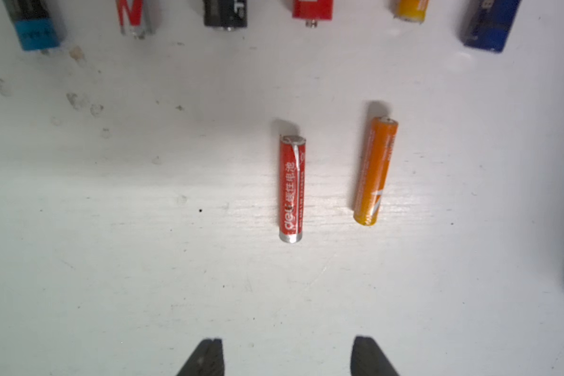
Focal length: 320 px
Projected onto the approach axis, the distance from the fingertips to the red battery at pixel (292, 187) comes to 1.9 in.
To center the red battery at pixel (292, 187) on the tool axis, the gripper moves 0.0 in right and 1.0 in up.
